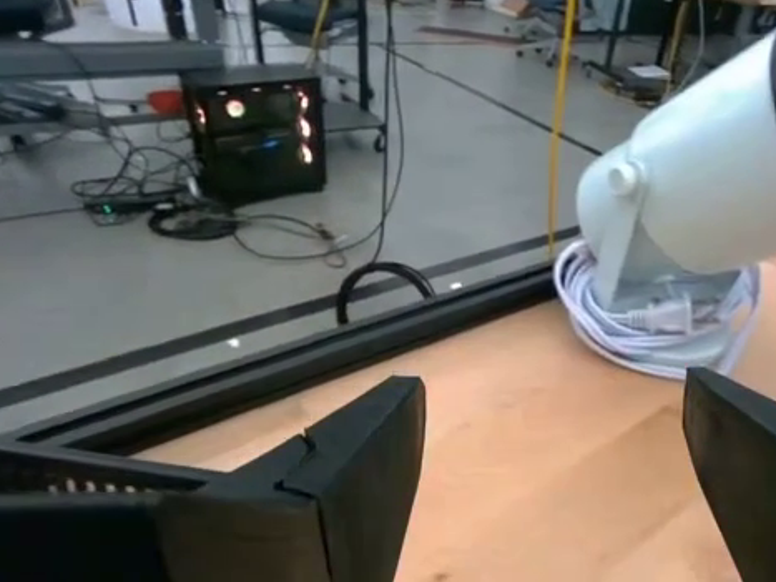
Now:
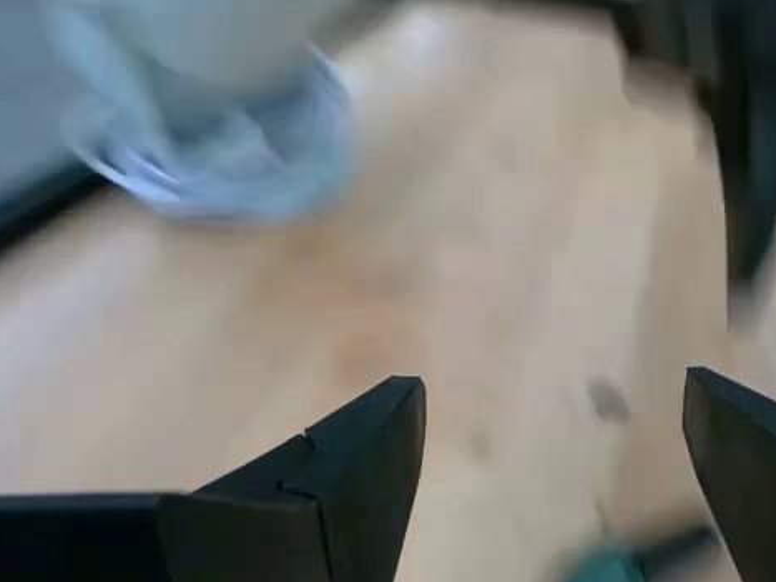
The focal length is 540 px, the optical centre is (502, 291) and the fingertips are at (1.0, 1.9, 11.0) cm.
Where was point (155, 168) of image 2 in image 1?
[592, 302]
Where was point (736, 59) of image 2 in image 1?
out of view
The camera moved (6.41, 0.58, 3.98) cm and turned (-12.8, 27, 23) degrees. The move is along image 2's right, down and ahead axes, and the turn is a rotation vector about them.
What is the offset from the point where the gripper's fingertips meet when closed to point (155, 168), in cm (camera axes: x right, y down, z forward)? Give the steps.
In image 1: (592, 302)
Lens distortion: small
Corrected for the turn = (592, 302) rotated by (12.8, -27, -23) degrees = (308, 194)
Shift in x = 308 − 155 = 153 px
Pixels from centre = 308 − 502 = -194 px
Depth = (focal length × move right − pixels from centre × move ahead) / shift = (540 × 6.41 − (-194) × 3.98) / 153 = (3461.4 − (-772.12)) / 153 = 4233.52 / 153 = 27.7 cm
Right of the camera ≈ -18.1 cm
Down from the camera ≈ -6.3 cm
Offset = (right, down, depth) − fingertips = (-18.1, -6.3, 27.7) − (1.0, 1.9, 11.0) = (-19.1, -8.2, 16.7) cm
Between the fingers? no
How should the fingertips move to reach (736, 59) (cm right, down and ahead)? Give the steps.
In image 1: out of view, so can't triangulate
Depth by eye ≈ 15.0 cm
Right of the camera = (x − centre x) × depth / focal length = (736 − 502) × 15.0 / 540 = 6.5 cm
Down from the camera = (y − centre y) × depth / focal length = (59 − 291) × 15.0 / 540 = -6.4 cm
Offset = (right, down, depth) − fingertips = (6.5, -6.4, 15.0) − (1.0, 1.9, 11.0) = (5.5, -8.3, 4.0) cm
Between the fingers? no
